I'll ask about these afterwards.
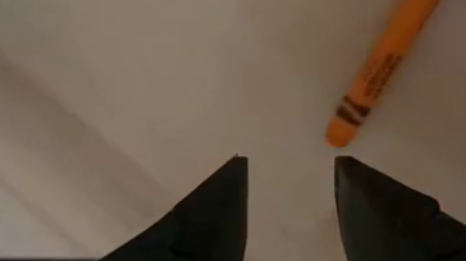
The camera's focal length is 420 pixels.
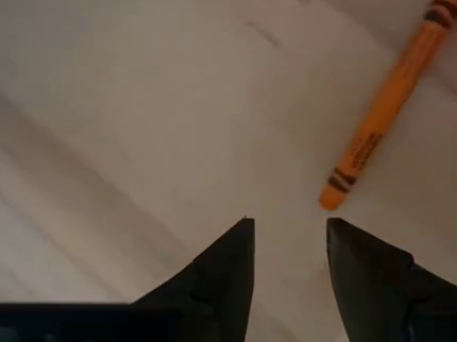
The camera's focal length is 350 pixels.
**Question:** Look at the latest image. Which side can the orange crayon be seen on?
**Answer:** right

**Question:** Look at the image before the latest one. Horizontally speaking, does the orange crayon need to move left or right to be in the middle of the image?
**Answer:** left

